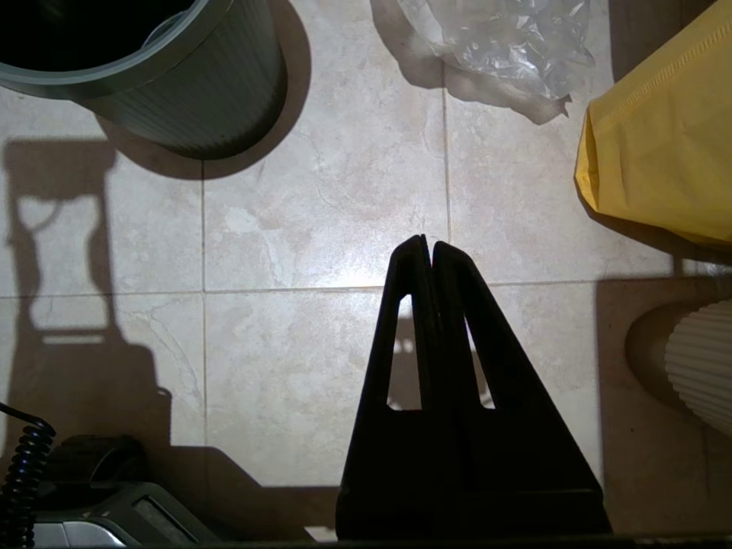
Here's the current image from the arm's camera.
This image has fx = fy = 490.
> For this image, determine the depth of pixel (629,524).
About 0.586 m from the camera.
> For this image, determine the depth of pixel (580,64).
About 0.499 m from the camera.
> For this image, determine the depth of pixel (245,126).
About 0.561 m from the camera.
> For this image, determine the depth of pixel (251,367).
About 0.615 m from the camera.
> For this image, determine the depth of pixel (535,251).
About 0.597 m from the camera.
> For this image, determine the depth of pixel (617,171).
About 0.508 m from the camera.
